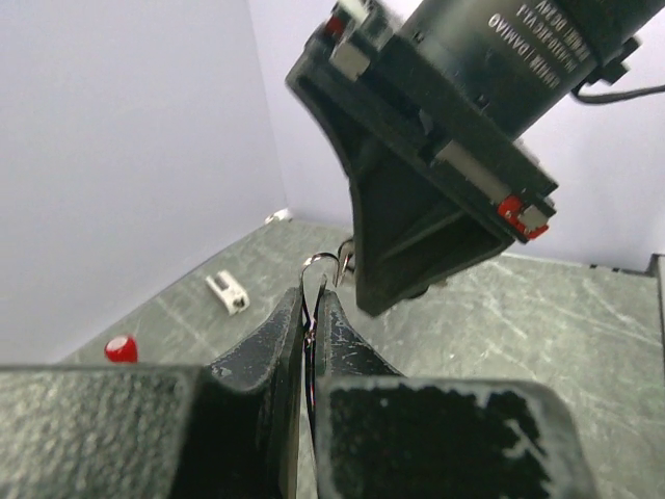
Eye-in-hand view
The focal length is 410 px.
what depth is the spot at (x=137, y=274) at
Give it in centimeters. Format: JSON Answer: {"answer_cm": 69.9}
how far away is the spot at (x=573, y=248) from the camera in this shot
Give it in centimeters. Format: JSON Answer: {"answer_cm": 66.9}
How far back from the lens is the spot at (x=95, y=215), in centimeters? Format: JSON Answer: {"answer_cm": 61.9}
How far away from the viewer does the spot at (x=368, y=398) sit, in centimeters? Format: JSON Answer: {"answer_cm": 3.7}
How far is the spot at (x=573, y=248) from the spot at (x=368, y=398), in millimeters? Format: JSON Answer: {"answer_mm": 746}
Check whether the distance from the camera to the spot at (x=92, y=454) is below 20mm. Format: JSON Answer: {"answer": false}
